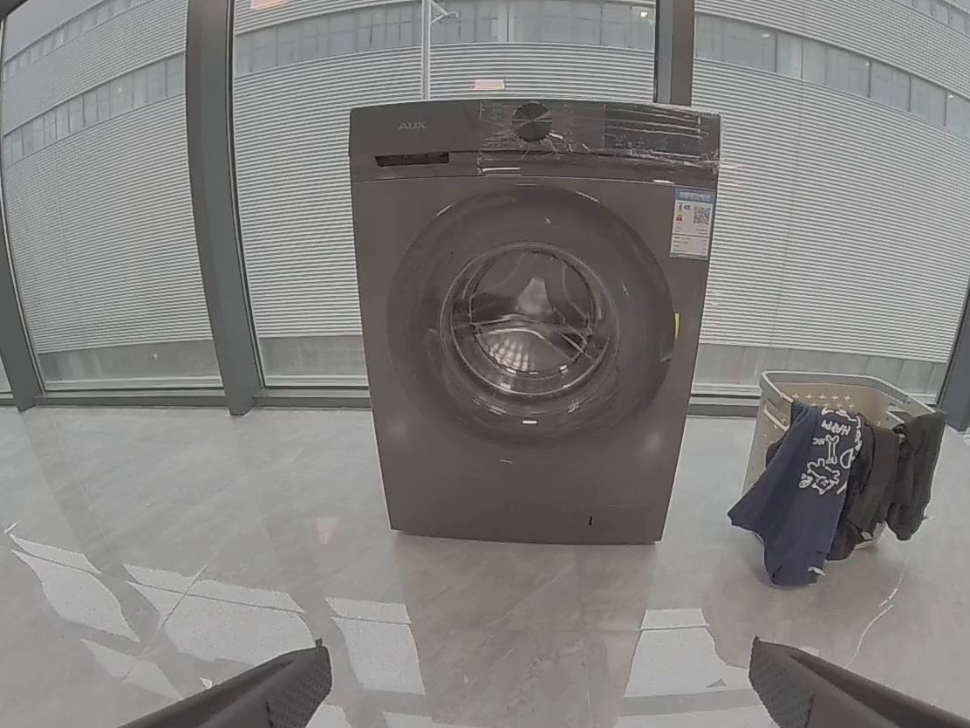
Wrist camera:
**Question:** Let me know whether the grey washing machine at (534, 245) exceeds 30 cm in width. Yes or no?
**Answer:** Yes

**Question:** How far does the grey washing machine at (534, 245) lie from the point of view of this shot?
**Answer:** Approximately 69.4 cm

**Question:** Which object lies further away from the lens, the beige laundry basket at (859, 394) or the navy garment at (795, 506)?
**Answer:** The beige laundry basket

